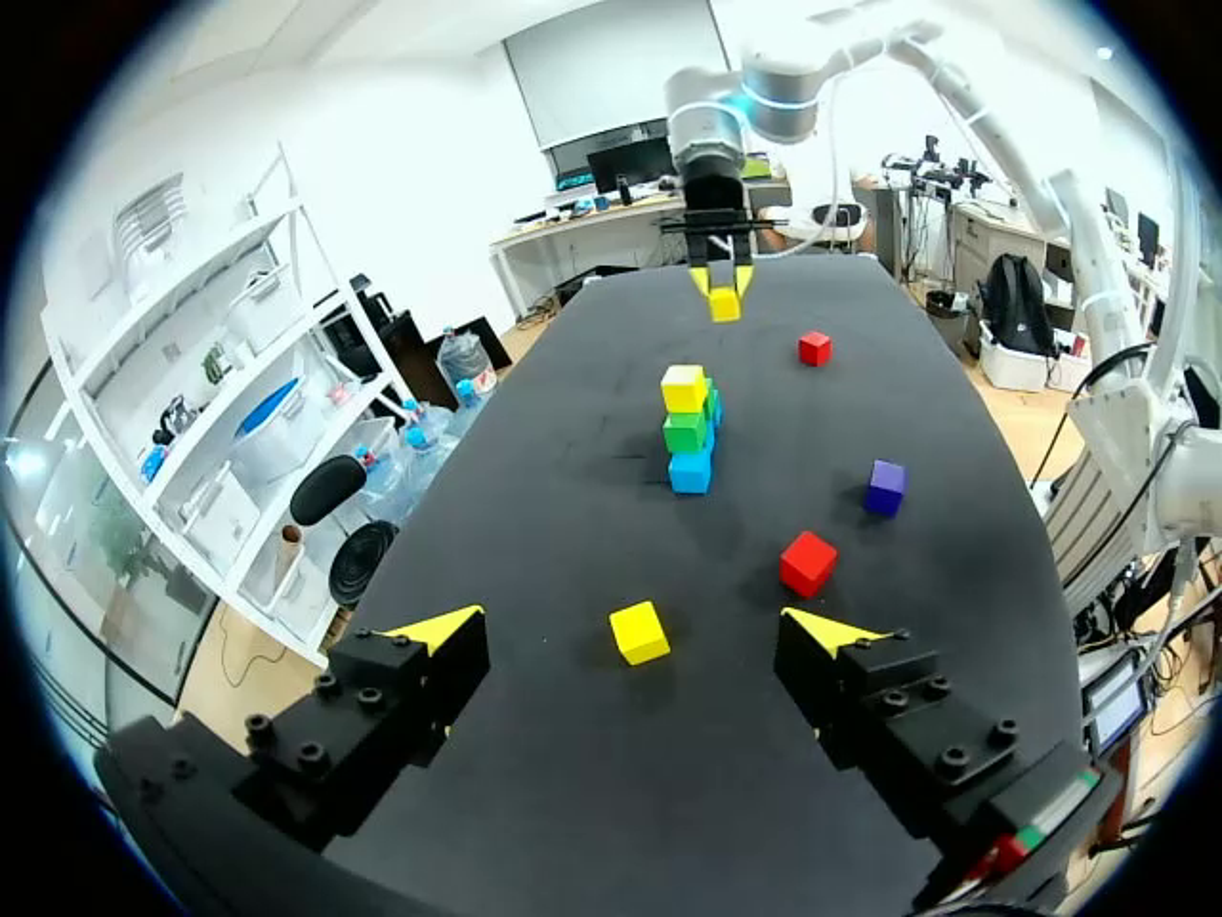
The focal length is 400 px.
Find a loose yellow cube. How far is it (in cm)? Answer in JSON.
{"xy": [640, 633], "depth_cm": 24.9}
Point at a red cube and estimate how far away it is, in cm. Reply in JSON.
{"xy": [806, 562], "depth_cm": 25.0}
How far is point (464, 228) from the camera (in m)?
2.344
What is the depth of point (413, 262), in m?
2.046
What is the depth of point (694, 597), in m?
0.288
